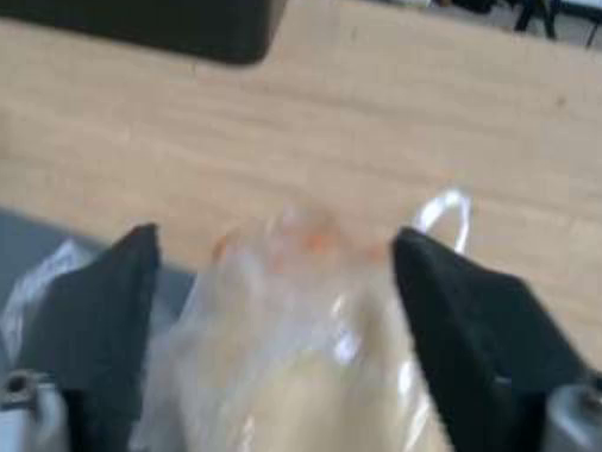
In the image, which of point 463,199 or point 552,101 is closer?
point 463,199

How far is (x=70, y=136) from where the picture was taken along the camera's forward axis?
27.3cm

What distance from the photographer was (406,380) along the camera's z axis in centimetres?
14.2

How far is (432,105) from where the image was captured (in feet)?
1.070

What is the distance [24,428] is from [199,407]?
6.4 centimetres

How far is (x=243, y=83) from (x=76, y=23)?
0.105m

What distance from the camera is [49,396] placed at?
77mm

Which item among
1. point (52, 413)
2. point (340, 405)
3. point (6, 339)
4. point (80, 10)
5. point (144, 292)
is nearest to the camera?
point (52, 413)

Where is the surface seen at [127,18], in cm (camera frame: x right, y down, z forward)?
(-10.0, -8.9, 32.2)

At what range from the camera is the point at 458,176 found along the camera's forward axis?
28.6 centimetres

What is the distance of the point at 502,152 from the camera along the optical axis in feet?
0.999

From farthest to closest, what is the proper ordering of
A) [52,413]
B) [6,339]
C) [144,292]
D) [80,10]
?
1. [80,10]
2. [6,339]
3. [144,292]
4. [52,413]

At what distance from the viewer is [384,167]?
0.284m

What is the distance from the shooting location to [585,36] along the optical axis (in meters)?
2.239

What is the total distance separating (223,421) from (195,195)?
0.135 meters

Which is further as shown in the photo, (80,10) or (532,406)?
(80,10)

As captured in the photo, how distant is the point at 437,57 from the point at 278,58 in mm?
96

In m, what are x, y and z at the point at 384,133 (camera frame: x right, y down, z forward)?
(0.042, -0.035, 0.304)

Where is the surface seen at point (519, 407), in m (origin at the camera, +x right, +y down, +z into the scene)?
(0.031, 0.020, 0.088)

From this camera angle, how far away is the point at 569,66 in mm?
376

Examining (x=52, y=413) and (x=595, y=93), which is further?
(x=595, y=93)

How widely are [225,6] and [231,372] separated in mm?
212
